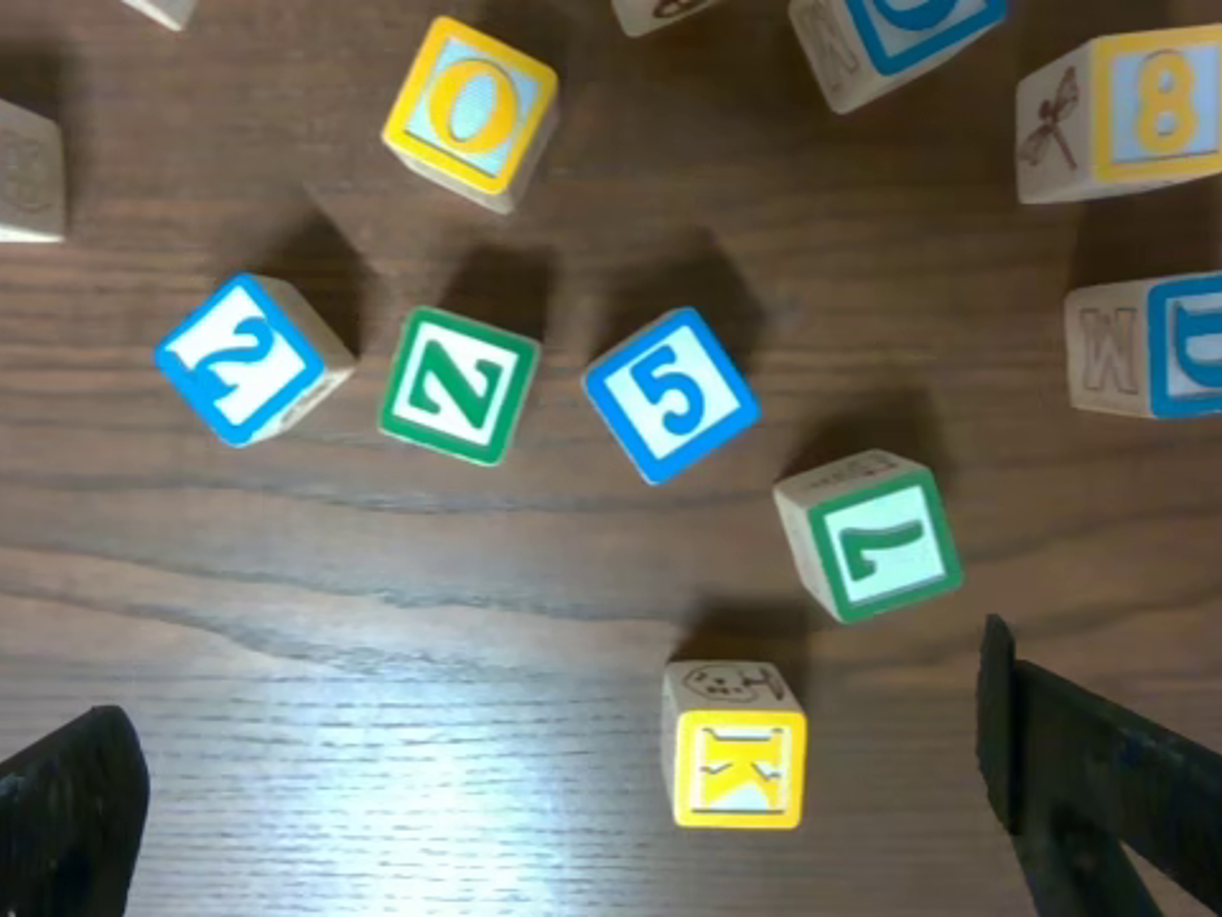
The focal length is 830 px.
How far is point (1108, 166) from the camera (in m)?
0.18
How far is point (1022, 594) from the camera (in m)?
0.22
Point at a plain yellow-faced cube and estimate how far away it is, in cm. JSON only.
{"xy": [1126, 110], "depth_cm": 17.4}
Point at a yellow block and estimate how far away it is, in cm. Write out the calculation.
Position in the image: (742, 747)
Edges: (675, 770), (803, 770)
Size in the image = 803 - 675 = 128 px
Real size ≈ 3.0 cm
Distance from the camera = focal length · real size / size in the image = 830 · 3.0 / 128 = 19.5 cm
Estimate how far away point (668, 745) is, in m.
0.21
